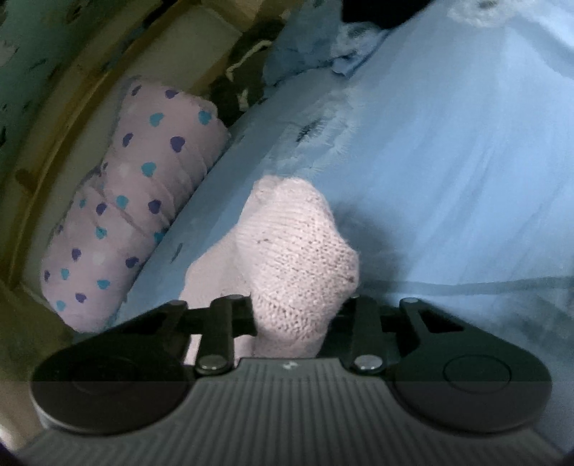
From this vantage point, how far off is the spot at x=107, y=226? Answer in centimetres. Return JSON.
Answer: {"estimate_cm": 61.2}
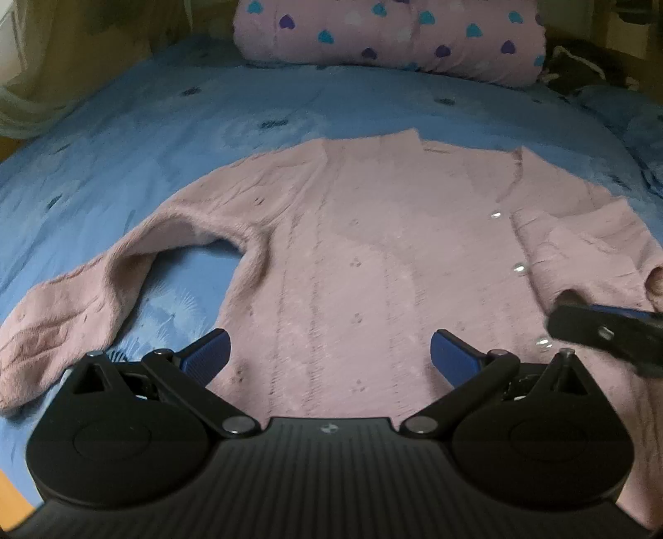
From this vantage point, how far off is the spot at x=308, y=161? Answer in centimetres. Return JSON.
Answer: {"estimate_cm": 32.3}
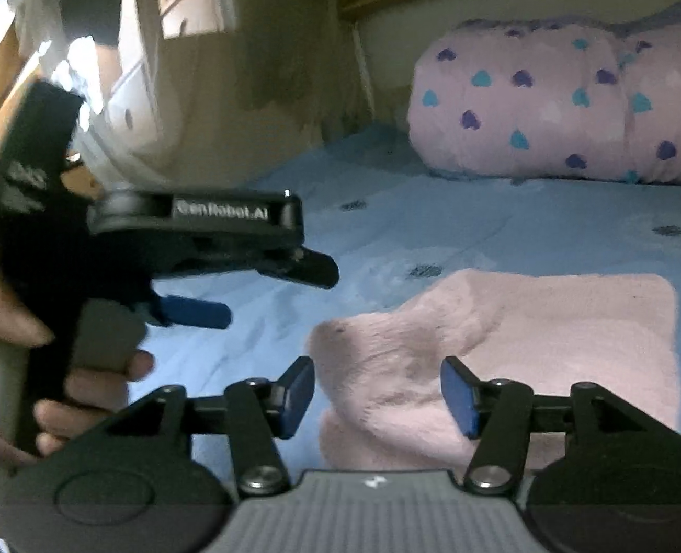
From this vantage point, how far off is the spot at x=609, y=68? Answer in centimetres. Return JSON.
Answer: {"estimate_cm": 50.9}
